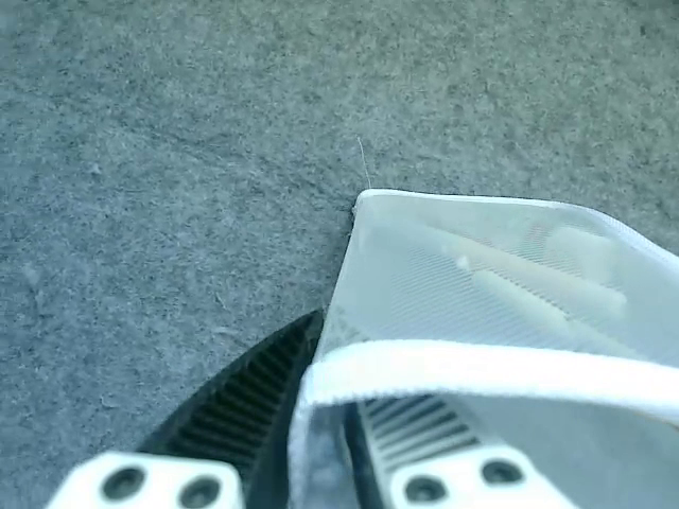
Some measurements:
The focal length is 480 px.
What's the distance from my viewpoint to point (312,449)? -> 10.0 centimeters
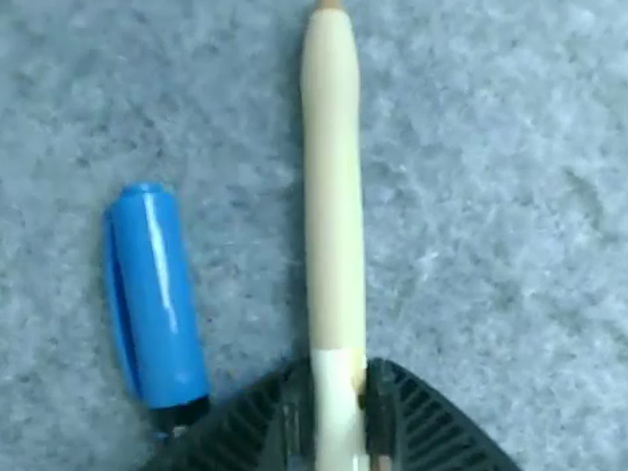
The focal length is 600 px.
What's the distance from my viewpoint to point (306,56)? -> 12.6 centimeters
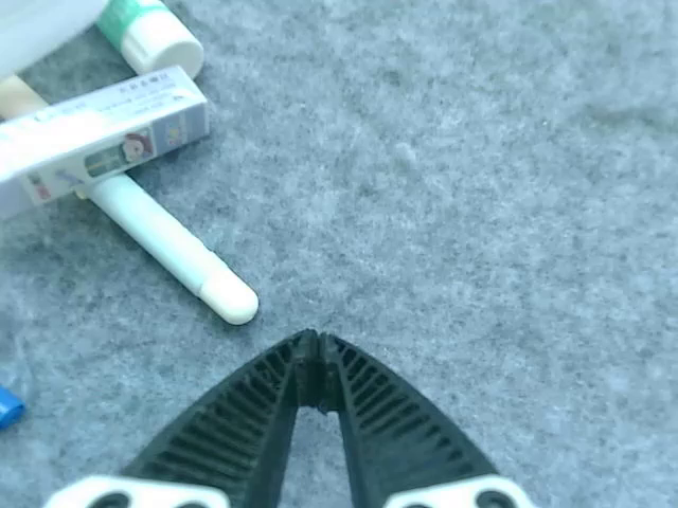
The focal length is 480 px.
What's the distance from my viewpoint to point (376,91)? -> 14.7 centimeters
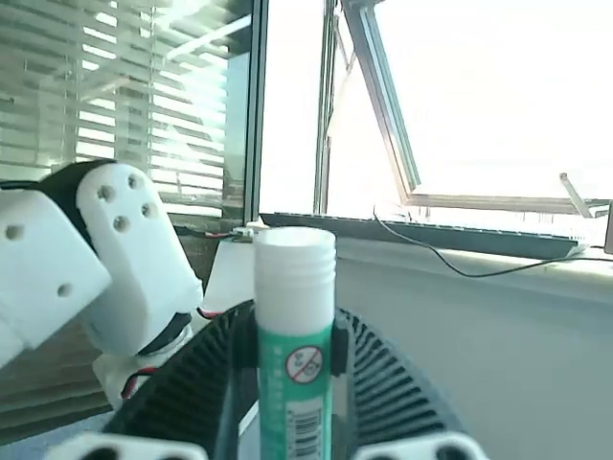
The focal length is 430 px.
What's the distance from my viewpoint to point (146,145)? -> 65.9 centimeters
